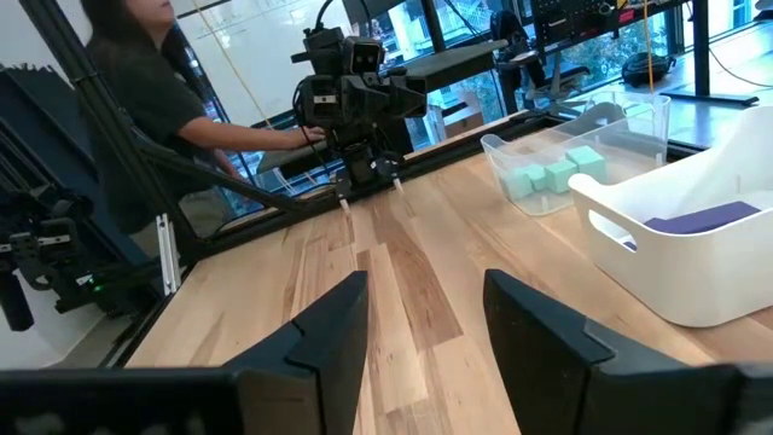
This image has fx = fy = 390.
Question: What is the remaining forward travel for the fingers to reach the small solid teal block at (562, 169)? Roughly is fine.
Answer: 34 centimetres.

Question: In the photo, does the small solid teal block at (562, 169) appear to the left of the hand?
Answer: No.

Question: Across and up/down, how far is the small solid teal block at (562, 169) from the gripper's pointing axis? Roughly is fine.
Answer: Right 18 centimetres / down 5 centimetres.

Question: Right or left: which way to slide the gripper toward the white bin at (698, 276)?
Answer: Right.

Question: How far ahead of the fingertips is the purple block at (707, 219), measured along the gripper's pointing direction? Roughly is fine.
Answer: 19 centimetres.

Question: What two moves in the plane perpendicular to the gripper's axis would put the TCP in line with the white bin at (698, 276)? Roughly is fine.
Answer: Right 18 centimetres / down 6 centimetres.

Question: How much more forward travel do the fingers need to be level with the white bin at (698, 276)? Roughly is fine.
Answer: 12 centimetres.

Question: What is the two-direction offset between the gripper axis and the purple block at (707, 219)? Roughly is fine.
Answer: Right 24 centimetres / down 5 centimetres.

